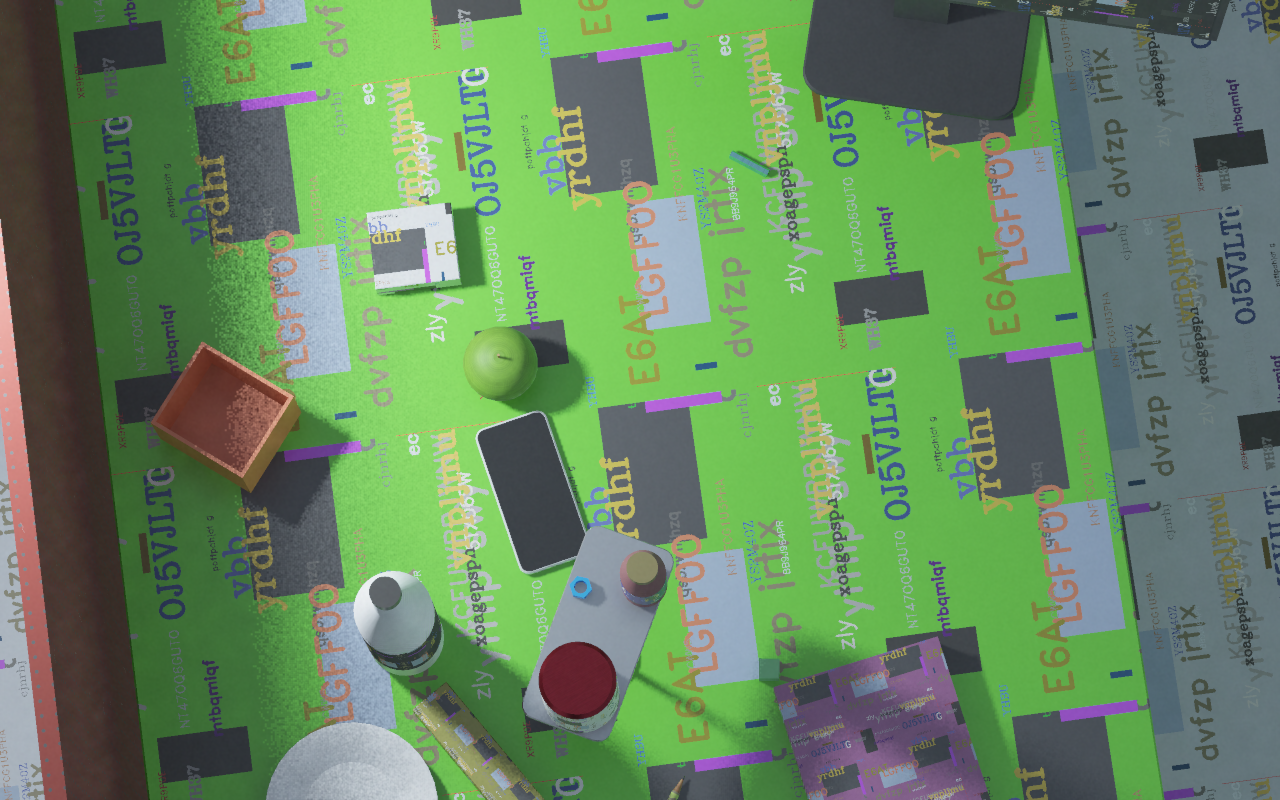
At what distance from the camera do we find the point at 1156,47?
635.5 centimetres

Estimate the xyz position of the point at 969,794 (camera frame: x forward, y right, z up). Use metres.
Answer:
(5.232, 0.324, -0.388)

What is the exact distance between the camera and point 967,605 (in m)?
5.293

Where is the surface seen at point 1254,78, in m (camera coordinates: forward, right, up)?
(6.345, 0.732, 0.383)

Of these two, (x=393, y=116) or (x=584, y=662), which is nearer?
(x=584, y=662)

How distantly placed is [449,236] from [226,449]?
1.014 feet

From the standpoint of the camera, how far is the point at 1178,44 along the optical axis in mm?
6355

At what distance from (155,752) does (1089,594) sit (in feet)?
3.085

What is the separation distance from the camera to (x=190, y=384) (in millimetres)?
5313

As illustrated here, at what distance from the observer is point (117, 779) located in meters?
5.295

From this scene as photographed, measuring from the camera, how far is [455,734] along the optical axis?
5.241 metres

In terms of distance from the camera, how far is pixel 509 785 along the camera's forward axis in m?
5.231

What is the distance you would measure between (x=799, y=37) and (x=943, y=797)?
0.790 metres

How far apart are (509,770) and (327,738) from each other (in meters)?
0.186

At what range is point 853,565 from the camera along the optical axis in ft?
17.398
